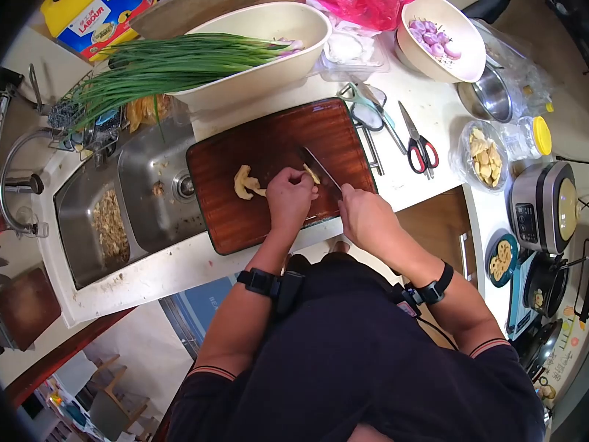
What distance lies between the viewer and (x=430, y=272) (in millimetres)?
285

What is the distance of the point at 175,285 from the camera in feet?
1.63

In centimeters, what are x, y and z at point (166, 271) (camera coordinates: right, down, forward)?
(-31.8, 12.2, 49.0)

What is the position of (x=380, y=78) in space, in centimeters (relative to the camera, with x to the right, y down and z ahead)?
(21.1, -36.2, 45.9)

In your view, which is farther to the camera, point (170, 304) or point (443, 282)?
point (170, 304)

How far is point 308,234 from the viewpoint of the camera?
485 millimetres

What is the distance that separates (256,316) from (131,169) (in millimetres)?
571

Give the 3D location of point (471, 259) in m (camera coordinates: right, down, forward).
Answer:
(0.587, 0.128, 0.583)

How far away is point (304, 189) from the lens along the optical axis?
0.39m

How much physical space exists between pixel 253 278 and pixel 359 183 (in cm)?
28.6

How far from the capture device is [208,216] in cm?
46.1

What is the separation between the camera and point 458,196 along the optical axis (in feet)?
1.86

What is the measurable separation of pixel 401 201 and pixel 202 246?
46.7cm

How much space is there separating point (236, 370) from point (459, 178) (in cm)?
62.8

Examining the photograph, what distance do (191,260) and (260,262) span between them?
231 millimetres

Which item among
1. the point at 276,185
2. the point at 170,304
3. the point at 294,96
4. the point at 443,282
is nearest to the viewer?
the point at 443,282

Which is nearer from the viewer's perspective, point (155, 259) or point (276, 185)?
point (276, 185)

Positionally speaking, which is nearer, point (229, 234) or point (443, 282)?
point (443, 282)

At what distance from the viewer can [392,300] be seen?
32.0cm

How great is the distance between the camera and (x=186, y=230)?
2.159 feet

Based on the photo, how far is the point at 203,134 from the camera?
470 mm

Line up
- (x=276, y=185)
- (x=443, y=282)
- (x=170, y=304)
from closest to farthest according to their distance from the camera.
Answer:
1. (x=443, y=282)
2. (x=276, y=185)
3. (x=170, y=304)

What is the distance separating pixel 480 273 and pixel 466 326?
42.3cm
